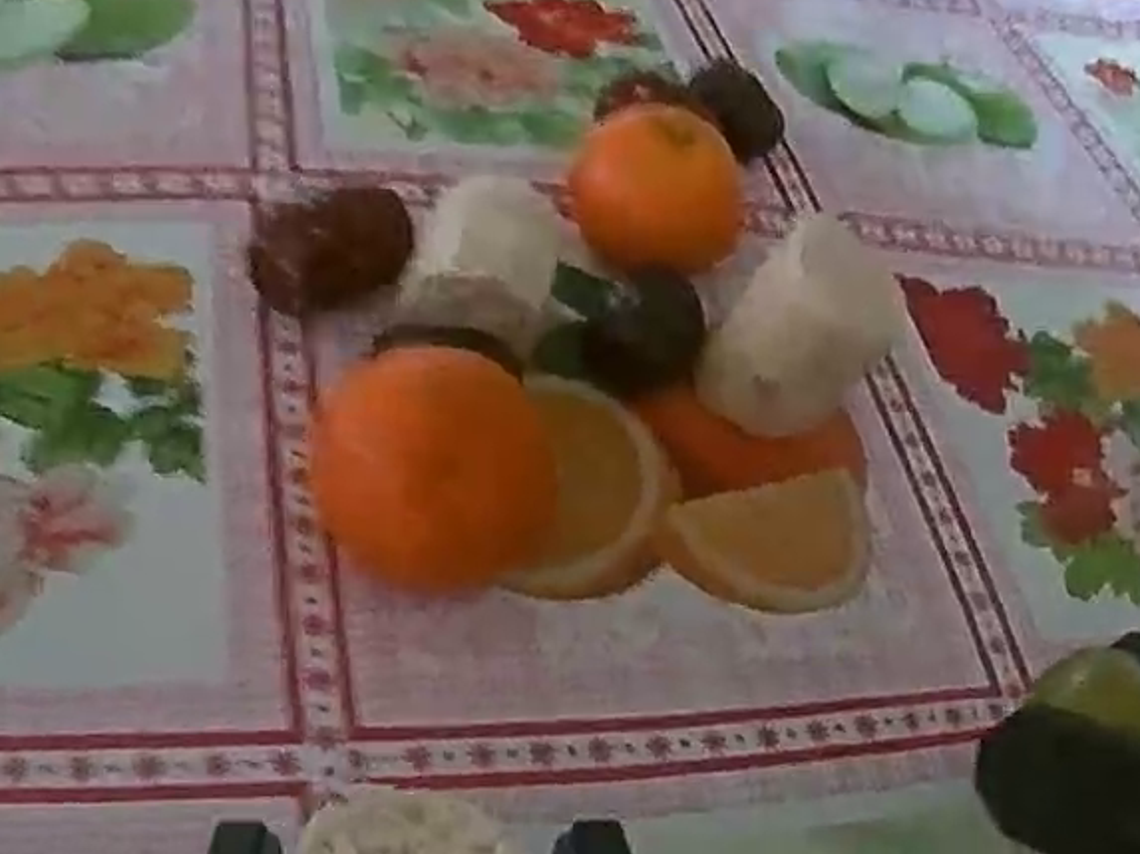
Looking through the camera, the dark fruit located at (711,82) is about 261 mm away.
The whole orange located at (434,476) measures 35 mm across.
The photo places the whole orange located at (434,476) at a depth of 168 mm.
